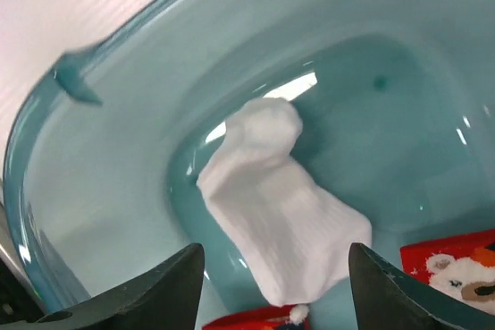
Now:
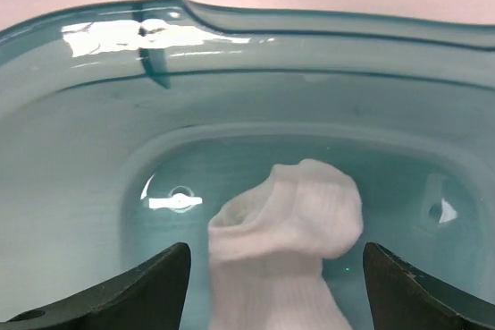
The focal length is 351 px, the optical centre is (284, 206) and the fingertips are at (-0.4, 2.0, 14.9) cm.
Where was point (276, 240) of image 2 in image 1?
[232, 163]
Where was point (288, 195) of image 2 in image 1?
[237, 133]
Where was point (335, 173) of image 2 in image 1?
[264, 101]
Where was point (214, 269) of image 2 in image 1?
[210, 207]
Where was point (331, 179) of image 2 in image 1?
[263, 106]
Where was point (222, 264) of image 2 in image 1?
[210, 200]
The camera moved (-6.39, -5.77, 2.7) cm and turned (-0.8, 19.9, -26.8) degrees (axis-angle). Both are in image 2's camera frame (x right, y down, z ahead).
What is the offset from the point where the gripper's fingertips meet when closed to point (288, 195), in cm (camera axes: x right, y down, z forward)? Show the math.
Same point in image 1: (237, 133)
Lens distortion: small
Corrected for the turn = (237, 133) rotated by (0.8, -19.9, 26.8) degrees = (151, 76)
Disparity in x = 151 - 288 = -137 px
Pixels from centre = 151 - 284 = -133 px
Depth = (focal length * move right - pixels from centre * move ahead) / disparity = (351 * (-6.39) - (-133) * 2.7) / (-137) = (-2242.89 - (-359.1)) / (-137) = -1883.79 / (-137) = 13.8 cm
Right of the camera = (x - centre x) * depth / focal length = (288 - 284) * 13.8 / 351 = 0.2 cm
Down from the camera = (y - centre y) * depth / focal length = (195 - 206) * 13.8 / 351 = -0.4 cm
From the fingertips = (right, down, depth) - fingertips = (0.2, -0.4, 13.8) - (-0.4, 2.0, 14.9) = (0.6, -2.4, -1.1) cm
Would the fingertips close on that exact spot? no
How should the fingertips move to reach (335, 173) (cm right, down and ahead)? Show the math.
Same point in image 1: (264, 101)
Lens distortion: small
Corrected for the turn = (264, 101) rotated by (0.8, -19.9, 26.8) degrees = (195, 63)
Disparity in x = 195 - 335 = -140 px
Pixels from centre = 195 - 284 = -89 px
Depth = (focal length * move right - pixels from centre * move ahead) / disparity = (351 * (-6.39) - (-89) * 2.7) / (-140) = (-2242.89 - (-240.3)) / (-140) = -2002.59 / (-140) = 14.3 cm
Right of the camera = (x - centre x) * depth / focal length = (335 - 284) * 14.3 / 351 = 2.1 cm
Down from the camera = (y - centre y) * depth / focal length = (173 - 206) * 14.3 / 351 = -1.3 cm
From the fingertips = (right, down, depth) - fingertips = (2.1, -1.3, 14.3) - (-0.4, 2.0, 14.9) = (2.5, -3.3, -0.6) cm
Would the fingertips close on that exact spot? no
